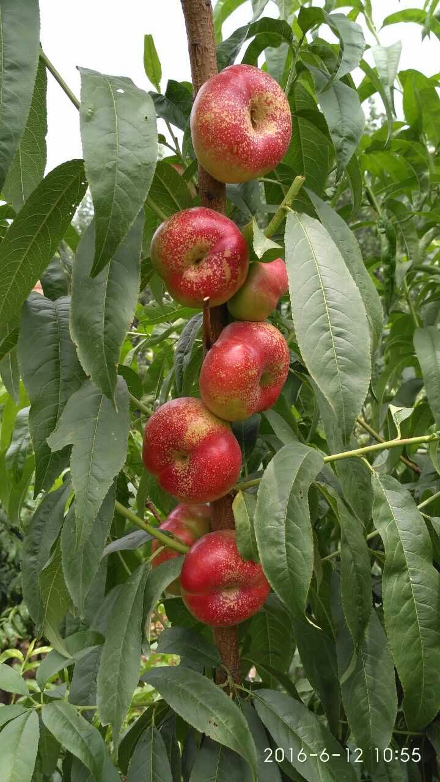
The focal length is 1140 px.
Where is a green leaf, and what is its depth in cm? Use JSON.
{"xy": [327, 317], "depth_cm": 60.4}
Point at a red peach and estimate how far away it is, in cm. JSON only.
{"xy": [240, 124], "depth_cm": 67.0}
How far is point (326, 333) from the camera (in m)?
0.598
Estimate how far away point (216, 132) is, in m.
0.670
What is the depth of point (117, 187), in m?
0.573
